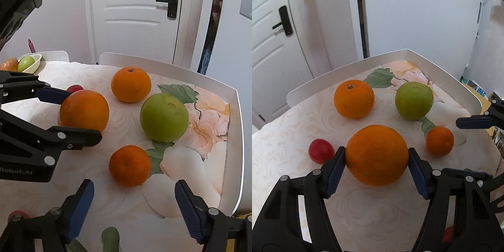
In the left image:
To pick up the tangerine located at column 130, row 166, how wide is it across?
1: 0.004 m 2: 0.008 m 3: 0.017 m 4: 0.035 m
4: 0.035 m
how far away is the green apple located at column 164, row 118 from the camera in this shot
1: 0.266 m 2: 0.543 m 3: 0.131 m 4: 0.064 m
3: 0.131 m
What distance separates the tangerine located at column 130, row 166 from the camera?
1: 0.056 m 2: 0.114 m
2: 0.114 m
